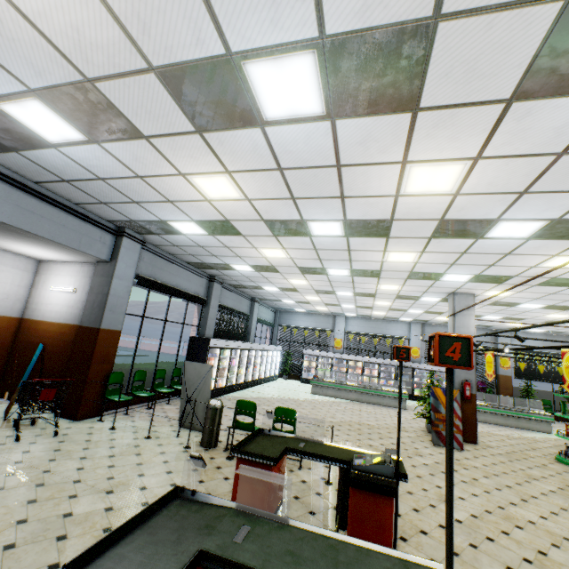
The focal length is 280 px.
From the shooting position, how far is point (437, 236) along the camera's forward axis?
6027mm

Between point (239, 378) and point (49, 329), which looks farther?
point (239, 378)

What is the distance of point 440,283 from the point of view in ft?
31.1

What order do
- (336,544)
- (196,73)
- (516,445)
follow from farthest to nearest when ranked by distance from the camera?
(516,445) > (196,73) > (336,544)

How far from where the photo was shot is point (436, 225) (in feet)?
18.3

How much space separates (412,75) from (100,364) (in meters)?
8.56

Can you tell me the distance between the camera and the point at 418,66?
8.59ft

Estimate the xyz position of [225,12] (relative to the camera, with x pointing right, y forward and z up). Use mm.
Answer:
(-495, 2381, 2273)

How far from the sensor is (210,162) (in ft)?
14.6

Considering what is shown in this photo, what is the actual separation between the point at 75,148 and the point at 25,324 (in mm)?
6574

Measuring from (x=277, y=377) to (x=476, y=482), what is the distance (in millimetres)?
14632

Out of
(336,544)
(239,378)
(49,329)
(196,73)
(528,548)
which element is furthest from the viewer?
(239,378)

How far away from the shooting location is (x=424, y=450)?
26.0 feet

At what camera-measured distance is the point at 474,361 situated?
975 cm

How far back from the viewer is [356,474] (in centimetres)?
325

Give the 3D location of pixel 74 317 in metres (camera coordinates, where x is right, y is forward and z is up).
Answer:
(-5.82, 7.88, -0.92)

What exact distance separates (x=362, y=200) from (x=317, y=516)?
5.02 m

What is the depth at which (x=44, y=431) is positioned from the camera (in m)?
6.00

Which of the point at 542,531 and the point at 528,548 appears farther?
the point at 542,531

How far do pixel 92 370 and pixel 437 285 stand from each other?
1067cm

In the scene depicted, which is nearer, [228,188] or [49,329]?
[228,188]

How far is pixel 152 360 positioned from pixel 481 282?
23282 mm

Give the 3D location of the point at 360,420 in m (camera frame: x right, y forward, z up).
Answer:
(2.81, 10.52, -5.04)
